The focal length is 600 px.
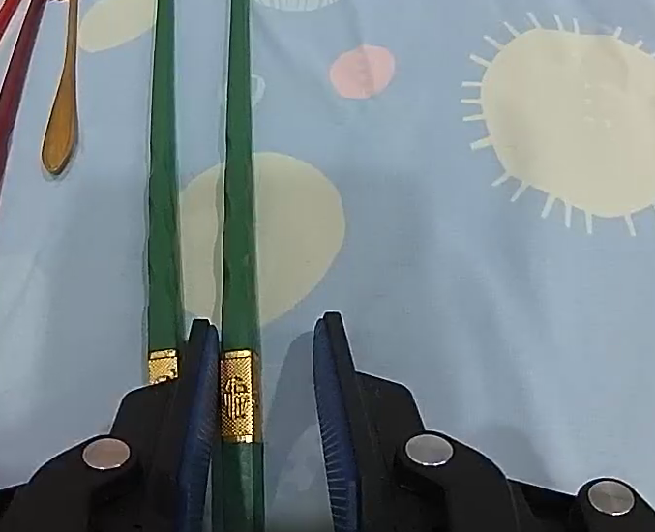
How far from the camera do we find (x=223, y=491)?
0.11 metres

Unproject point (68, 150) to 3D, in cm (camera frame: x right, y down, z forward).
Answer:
(-7.5, -3.2, 16.0)

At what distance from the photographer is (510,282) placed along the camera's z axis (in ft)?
0.42

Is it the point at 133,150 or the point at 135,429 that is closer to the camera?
the point at 135,429

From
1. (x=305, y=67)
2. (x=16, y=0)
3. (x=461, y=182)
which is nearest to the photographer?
(x=461, y=182)

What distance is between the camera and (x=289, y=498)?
4.50 inches

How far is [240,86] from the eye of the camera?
0.542ft

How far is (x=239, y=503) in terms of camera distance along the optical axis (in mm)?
112

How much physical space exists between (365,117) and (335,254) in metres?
0.04

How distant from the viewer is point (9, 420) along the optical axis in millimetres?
128

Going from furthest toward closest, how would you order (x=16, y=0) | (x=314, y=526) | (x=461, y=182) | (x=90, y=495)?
(x=16, y=0) > (x=461, y=182) > (x=314, y=526) > (x=90, y=495)

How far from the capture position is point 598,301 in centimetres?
12.4

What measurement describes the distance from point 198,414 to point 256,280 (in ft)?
0.17

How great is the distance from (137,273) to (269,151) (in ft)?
0.15

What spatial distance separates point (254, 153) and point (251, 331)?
1.96 inches

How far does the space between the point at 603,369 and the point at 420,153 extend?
0.07 m

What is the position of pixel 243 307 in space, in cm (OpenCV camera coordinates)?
(-1.9, 0.9, 13.3)

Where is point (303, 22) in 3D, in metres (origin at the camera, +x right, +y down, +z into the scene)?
(-0.007, -0.075, 0.174)

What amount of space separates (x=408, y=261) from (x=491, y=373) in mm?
32

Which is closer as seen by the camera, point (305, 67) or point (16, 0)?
point (305, 67)

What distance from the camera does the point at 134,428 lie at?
0.09 m

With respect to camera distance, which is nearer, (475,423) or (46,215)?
(475,423)

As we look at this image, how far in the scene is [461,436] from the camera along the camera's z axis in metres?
0.12
